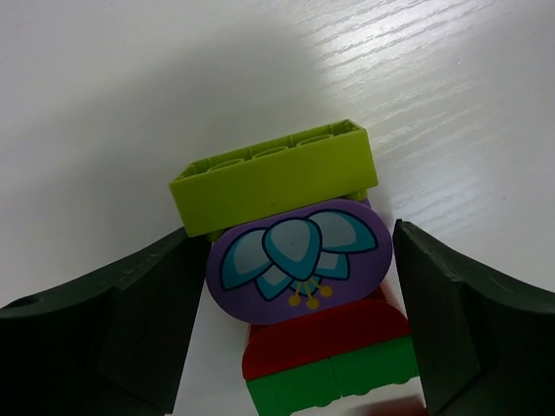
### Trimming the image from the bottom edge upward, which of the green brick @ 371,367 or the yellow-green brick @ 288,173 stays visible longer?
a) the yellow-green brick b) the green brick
a

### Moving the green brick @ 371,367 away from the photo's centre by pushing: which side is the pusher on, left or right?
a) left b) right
a

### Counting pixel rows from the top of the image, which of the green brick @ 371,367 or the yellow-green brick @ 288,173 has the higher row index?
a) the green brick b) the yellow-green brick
a

